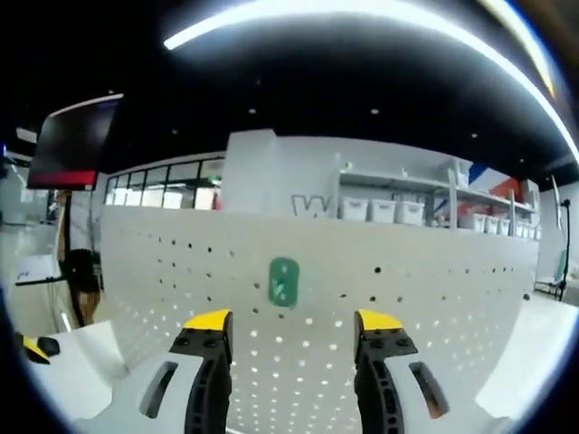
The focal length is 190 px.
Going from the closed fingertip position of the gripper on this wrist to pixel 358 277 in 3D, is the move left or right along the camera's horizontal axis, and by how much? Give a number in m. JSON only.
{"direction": "right", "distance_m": 0.043}

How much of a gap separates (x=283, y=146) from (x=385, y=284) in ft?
9.565

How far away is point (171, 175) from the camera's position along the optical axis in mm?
3806

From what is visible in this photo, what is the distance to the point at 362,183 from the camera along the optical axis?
2256mm

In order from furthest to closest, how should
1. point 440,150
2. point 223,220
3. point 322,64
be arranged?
point 440,150
point 322,64
point 223,220

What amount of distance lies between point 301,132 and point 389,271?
9.700 ft

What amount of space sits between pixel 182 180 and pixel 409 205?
4297 millimetres

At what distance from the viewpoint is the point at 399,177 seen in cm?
190.6

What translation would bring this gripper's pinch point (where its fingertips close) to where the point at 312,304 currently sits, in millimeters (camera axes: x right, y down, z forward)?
(6, 14, 25)

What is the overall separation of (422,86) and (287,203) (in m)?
2.375

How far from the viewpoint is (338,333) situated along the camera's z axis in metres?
0.147

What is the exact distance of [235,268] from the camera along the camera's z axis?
0.546 feet

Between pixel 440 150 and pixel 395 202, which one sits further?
pixel 440 150

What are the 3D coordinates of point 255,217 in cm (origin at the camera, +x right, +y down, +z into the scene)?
(-3.2, -0.5, 16.5)

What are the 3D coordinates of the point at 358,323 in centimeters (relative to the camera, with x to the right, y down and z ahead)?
(3.8, 5.7, 9.5)

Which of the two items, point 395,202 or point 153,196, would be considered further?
point 153,196

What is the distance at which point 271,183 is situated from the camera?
2.742 metres

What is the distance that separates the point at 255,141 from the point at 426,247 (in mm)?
2989

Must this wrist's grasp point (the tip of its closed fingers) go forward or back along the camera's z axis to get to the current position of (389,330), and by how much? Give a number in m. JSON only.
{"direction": "back", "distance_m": 0.047}

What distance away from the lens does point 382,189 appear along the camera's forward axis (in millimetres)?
2389

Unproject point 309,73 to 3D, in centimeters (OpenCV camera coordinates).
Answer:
(17.9, -157.1, 155.6)

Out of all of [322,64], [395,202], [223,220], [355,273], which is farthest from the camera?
[395,202]

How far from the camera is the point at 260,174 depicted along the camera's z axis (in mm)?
2691

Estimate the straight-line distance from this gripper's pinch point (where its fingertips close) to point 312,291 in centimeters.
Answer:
2.6

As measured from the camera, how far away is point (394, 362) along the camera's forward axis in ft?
0.178

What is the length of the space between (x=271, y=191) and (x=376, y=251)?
2.643 metres

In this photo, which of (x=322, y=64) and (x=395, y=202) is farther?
(x=395, y=202)
